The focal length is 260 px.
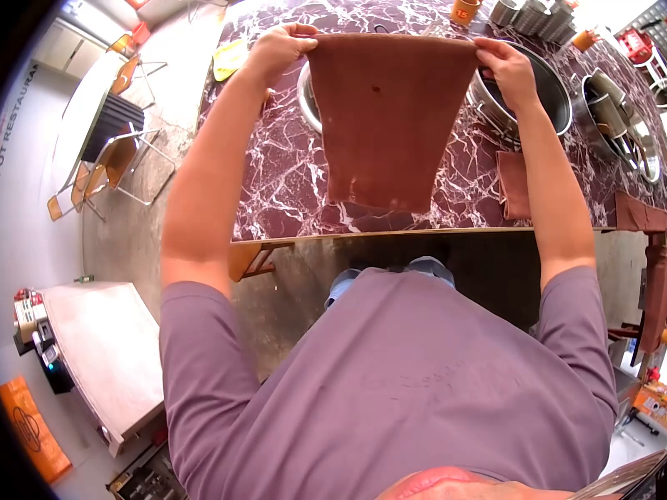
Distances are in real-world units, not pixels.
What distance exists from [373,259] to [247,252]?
2.202 ft

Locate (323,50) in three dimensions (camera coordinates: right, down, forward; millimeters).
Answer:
(-28, -303, 301)

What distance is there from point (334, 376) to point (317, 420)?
5.7 centimetres

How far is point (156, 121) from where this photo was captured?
163.9 centimetres

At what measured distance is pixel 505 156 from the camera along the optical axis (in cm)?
55.8

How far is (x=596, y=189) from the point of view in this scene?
0.513 metres

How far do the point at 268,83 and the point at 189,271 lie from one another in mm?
246

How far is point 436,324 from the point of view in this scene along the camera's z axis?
30.8cm

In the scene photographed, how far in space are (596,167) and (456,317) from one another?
0.895 metres

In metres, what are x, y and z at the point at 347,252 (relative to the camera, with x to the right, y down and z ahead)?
(0.077, 0.015, 1.440)

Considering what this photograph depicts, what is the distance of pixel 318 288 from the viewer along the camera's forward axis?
1.469 m

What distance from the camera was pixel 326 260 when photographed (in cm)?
145.3

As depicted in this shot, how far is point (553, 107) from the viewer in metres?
0.486

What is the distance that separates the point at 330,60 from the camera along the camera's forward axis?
32.3 centimetres

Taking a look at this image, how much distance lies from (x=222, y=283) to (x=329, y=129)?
36.8 cm

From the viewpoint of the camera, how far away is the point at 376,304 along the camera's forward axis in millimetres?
348

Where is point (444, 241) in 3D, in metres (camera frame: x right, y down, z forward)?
(0.614, -0.047, 1.325)
